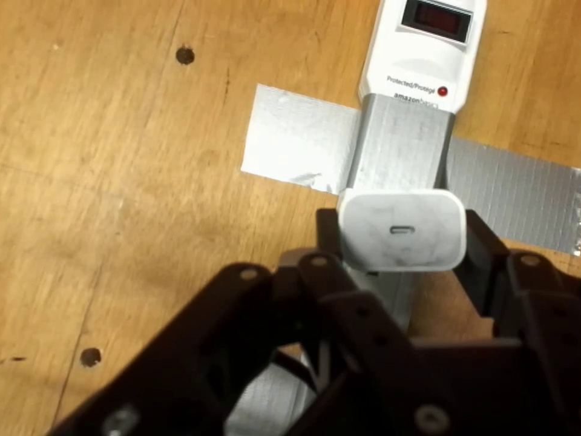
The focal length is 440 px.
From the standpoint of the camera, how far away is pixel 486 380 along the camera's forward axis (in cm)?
8.3

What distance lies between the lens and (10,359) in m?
0.225

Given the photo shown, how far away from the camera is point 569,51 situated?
0.243m

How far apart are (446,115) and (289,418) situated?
0.168 m

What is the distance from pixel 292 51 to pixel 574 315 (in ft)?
0.637

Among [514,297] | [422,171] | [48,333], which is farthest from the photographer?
[48,333]

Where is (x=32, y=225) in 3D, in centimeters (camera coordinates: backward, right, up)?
(-22.9, -12.8, -0.4)

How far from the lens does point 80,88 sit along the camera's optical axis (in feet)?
0.772

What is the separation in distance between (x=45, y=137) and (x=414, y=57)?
0.188 meters

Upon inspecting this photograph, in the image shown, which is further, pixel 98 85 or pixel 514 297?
pixel 98 85

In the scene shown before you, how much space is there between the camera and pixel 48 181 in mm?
231

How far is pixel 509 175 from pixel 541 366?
18.4 cm

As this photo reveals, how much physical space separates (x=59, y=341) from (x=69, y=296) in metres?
0.022

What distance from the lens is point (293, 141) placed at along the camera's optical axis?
23.4cm

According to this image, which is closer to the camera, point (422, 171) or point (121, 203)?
point (422, 171)

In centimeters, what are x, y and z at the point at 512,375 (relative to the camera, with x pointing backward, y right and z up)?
(-8.4, 4.3, -3.1)

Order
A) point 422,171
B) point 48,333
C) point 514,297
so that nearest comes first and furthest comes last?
point 514,297 < point 422,171 < point 48,333

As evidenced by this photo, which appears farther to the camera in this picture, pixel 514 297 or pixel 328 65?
pixel 328 65

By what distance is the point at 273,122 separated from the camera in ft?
0.769

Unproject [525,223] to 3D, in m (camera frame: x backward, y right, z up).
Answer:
(-0.236, 0.129, -0.003)

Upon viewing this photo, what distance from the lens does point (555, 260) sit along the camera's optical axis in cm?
23.5

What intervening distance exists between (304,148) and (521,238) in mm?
128

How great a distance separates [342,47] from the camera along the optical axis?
0.239 metres
